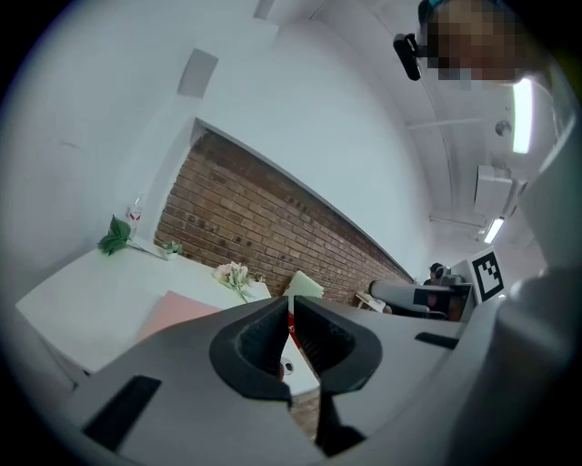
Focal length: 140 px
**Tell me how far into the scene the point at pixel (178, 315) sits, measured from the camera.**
I'd say 25.6 cm.

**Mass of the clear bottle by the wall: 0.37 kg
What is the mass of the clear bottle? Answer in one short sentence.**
The clear bottle has a mass of 0.37 kg.

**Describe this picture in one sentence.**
A tilted wide-angle view past a gripper's black fingers shows a white table with flowers, green leaves and a pink flat item, in a room with white walls and a brick section.

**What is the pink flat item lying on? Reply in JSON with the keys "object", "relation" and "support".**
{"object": "pink flat item", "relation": "on", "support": "white table"}

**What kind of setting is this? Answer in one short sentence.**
It is an indoor room with white walls, a brick wall section and bright ceiling lights.

